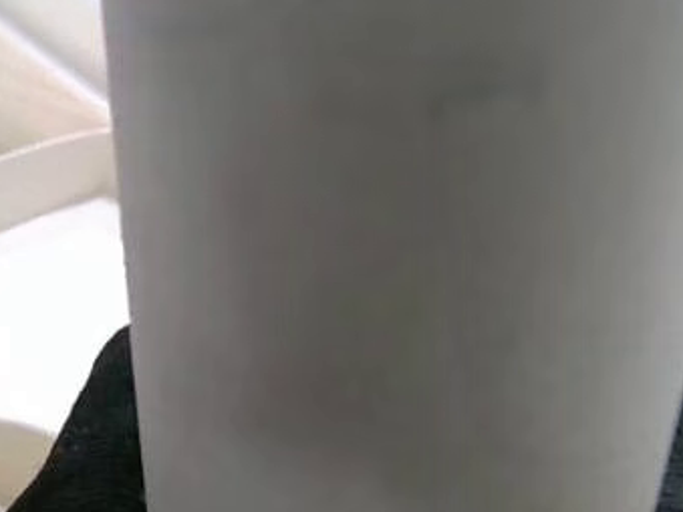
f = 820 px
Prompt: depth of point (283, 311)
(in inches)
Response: 2.1in

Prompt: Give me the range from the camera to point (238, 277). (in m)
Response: 0.054m

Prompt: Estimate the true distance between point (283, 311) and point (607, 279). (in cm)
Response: 2.2cm

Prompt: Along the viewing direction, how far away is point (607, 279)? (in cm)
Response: 5.6cm

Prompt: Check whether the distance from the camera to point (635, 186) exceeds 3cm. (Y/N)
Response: Y

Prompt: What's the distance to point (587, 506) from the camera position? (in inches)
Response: 2.1in

